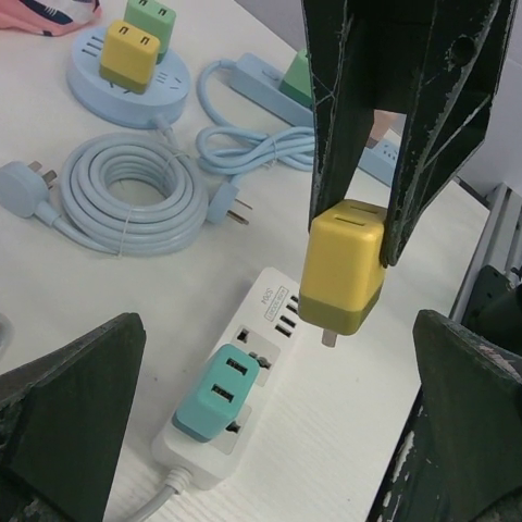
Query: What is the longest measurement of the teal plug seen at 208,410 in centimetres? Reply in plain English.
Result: Physically, the teal plug seen at 208,410 is about 5.4 cm in length.
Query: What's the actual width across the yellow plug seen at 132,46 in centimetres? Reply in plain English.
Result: The yellow plug seen at 132,46 is approximately 4.3 cm in width.
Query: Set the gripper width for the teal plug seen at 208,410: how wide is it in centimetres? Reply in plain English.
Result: The teal plug seen at 208,410 is roughly 2.6 cm across.
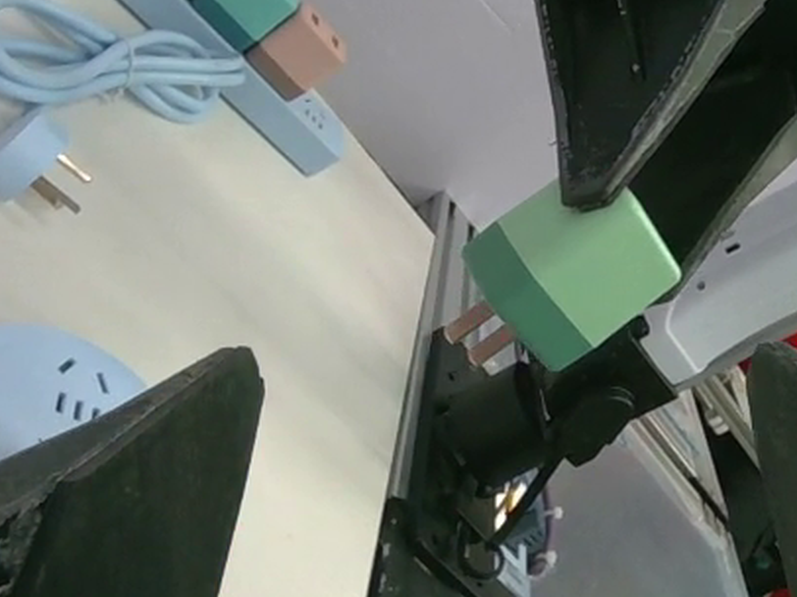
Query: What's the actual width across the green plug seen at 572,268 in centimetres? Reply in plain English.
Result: The green plug seen at 572,268 is approximately 4.4 cm in width.
